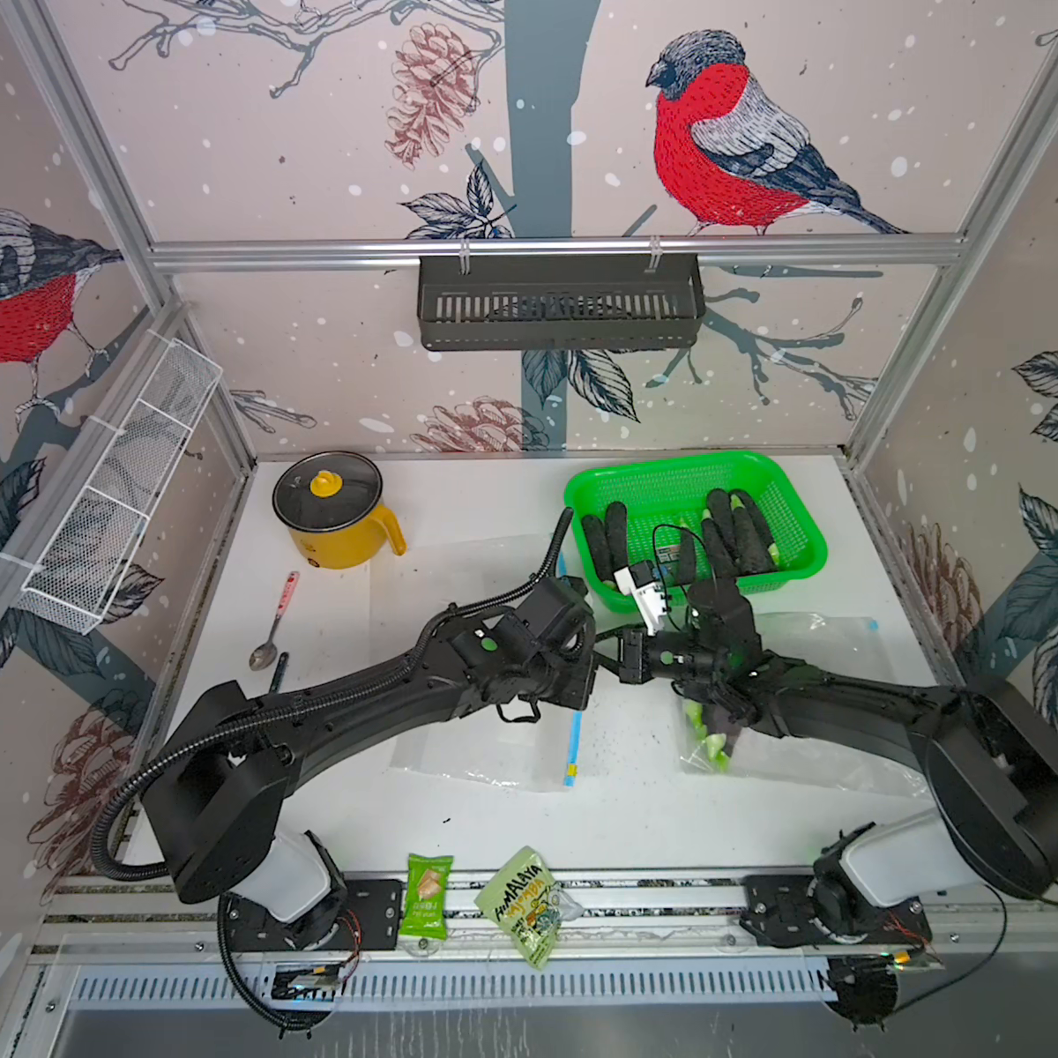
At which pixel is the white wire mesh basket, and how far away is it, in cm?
(91, 542), 82.8 cm
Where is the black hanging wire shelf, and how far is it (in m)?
(513, 304), 1.083 m
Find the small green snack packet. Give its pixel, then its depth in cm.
(426, 914), 73.5 cm
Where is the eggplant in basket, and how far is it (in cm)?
(758, 551), 101.4 cm
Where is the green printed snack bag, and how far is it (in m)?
(522, 894), 0.753 m
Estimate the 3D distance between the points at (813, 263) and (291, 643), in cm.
100.1
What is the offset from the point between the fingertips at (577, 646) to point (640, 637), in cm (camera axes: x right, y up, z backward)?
6.7, 3.0, 8.6
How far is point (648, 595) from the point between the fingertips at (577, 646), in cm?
11.9
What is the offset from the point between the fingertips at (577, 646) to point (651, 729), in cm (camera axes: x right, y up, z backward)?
10.9, -12.5, -4.9
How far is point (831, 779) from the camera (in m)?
0.841
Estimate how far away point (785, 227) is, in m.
0.948
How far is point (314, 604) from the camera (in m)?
1.024
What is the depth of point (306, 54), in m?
0.785
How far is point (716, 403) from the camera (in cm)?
120.1
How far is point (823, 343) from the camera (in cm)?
109.9
